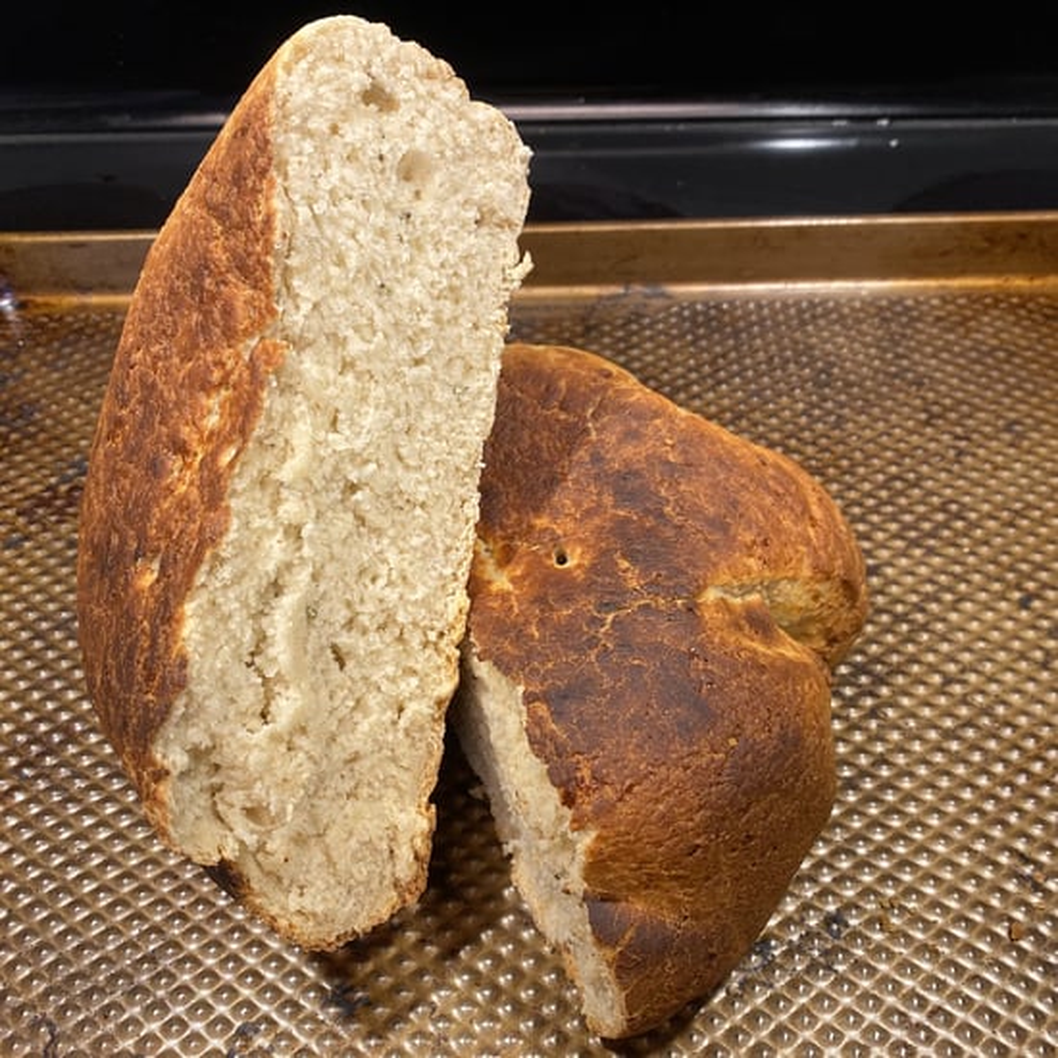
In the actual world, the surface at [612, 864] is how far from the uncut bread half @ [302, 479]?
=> approx 10.1 centimetres
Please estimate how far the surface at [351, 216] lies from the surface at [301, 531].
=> I'd say 6.6 centimetres.
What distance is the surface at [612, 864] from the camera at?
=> Somewhere near 37.1 centimetres.
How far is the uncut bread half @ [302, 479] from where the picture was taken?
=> Somewhere near 36.6 centimetres.
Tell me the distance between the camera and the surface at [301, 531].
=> The camera is 37.0 centimetres from the surface at [301, 531].
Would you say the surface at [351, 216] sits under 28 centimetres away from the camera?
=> No.
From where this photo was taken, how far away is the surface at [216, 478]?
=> The depth is 35.9 centimetres.
